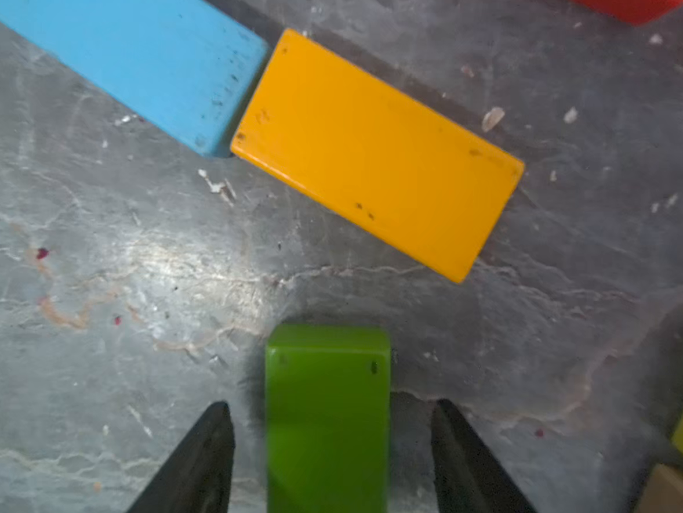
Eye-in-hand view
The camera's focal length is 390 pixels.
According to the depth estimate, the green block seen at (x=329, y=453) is 3.6 in from the camera.
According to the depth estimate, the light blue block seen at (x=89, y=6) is 3.5 in from the camera.
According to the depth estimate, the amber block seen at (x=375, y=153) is 3.4 in from the camera.
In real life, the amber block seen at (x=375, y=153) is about 2.4 in long.
